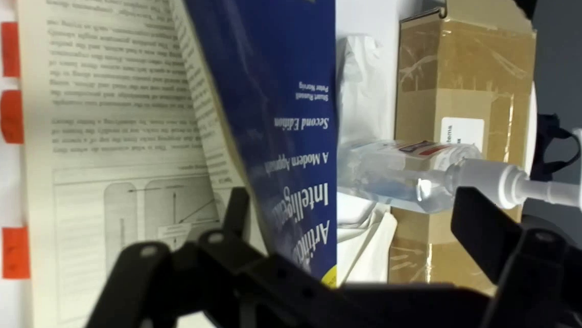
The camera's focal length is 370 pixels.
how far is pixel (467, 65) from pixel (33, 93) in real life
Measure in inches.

12.8 in.

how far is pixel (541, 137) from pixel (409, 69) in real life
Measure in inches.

50.2 in.

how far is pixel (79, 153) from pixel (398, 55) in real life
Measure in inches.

11.0 in.

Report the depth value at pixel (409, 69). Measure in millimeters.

344 mm.

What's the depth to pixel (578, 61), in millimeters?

1570 mm.

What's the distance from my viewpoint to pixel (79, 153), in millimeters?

207 mm.

